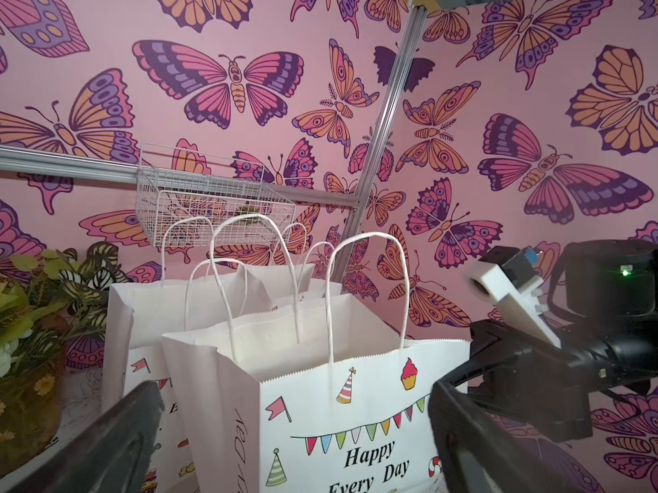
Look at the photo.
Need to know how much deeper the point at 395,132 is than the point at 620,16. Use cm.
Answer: around 30.7cm
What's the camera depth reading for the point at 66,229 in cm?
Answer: around 43.9cm
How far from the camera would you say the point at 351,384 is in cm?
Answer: around 22.9cm
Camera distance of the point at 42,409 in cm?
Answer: around 36.7cm
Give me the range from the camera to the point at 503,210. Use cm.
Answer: around 69.5cm
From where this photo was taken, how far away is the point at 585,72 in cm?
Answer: around 60.2cm
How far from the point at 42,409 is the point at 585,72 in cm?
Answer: around 109.8cm
